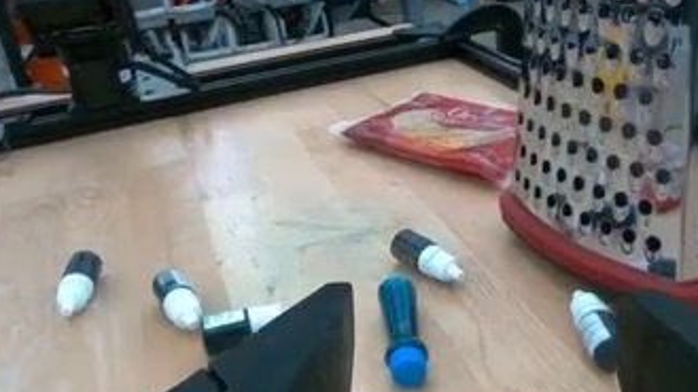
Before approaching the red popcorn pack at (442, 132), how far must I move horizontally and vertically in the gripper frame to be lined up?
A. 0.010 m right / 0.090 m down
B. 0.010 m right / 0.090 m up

A. 0.010 m right / 0.090 m down

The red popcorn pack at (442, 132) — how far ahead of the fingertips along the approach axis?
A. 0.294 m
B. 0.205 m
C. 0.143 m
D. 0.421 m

D. 0.421 m

